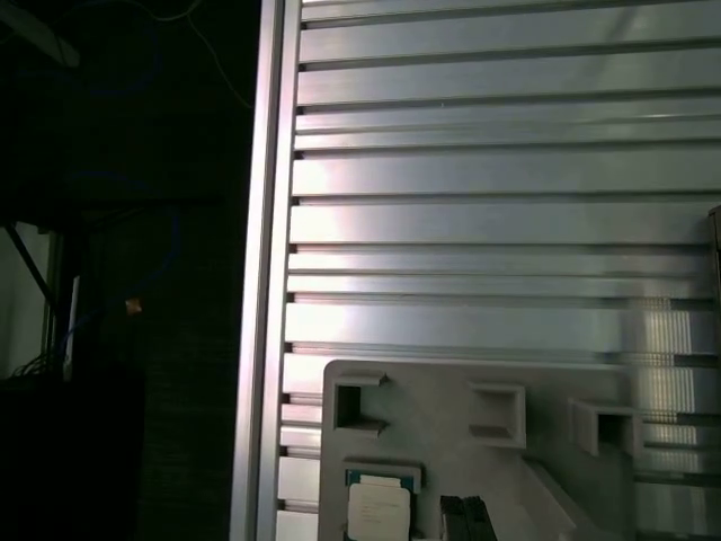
estimated 3D distance, the spot at (395,489) to the spot at (247,179) - 111.5 centimetres
the spot at (363,265) depth value - 35.3 centimetres
closest to lens, the spot at (395,489) or the spot at (567,512) - the spot at (567,512)
